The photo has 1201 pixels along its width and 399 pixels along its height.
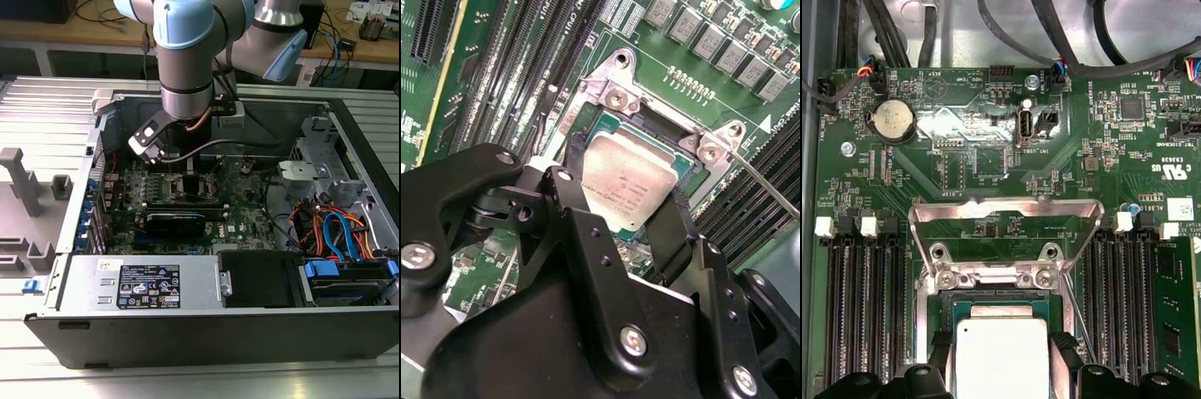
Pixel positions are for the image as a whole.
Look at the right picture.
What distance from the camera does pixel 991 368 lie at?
14.1 cm

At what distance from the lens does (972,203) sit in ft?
0.533

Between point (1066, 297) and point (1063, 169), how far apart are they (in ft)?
0.208

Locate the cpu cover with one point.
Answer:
(1002,209)

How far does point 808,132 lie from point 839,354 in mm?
109

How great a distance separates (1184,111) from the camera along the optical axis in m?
0.178

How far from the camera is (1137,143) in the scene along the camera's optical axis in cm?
17.5

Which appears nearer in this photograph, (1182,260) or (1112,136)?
(1182,260)

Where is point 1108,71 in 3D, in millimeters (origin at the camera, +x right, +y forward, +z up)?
(53, 168, 64)

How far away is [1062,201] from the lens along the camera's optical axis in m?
0.165

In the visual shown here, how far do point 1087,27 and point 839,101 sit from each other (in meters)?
0.145

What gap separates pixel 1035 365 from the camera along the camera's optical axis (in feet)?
0.474

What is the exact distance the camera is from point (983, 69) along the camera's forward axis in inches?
6.82

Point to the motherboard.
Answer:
(960, 158)

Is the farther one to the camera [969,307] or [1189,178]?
[1189,178]

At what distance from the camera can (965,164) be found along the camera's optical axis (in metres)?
0.166

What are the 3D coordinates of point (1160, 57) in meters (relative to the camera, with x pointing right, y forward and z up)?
(0.080, 0.171, 0.072)

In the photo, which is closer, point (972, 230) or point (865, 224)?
point (865, 224)

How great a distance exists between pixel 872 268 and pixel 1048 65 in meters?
0.126
